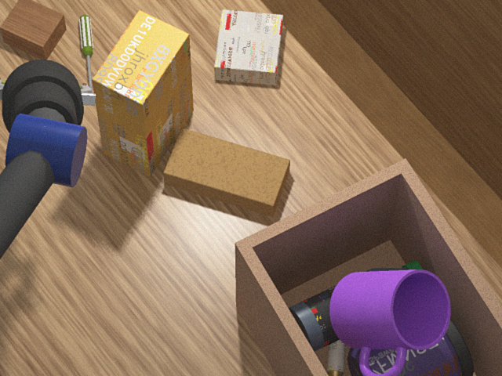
How far is the screwdriver near [86, 42] from where the picture was taken?
=> approximately 2.15 meters
Is the separation between the box near [249, 47] and the camera under 4 meters? Return a boolean.
=> true
How far apart, point to point, are the block near [33, 28] and the spot at pixel [52, 33]?
=> approximately 0.02 meters
How far from the camera would you say the block near [33, 28] is?
=> approximately 2.14 meters
Does the spot at pixel [443, 190] appear deeper in the image than the spot at pixel [52, 33]? Return a boolean.
=> true
Between the box near [249, 47] and the spot at pixel [93, 166], how far is it?
=> approximately 0.23 meters
How much distance separates the camera from the spot at pixel [181, 347]?
=> approximately 2.00 meters
If you stretched a string from the screwdriver near [86, 42] straight to the spot at pixel [443, 190], how long would it be?
=> approximately 0.88 meters
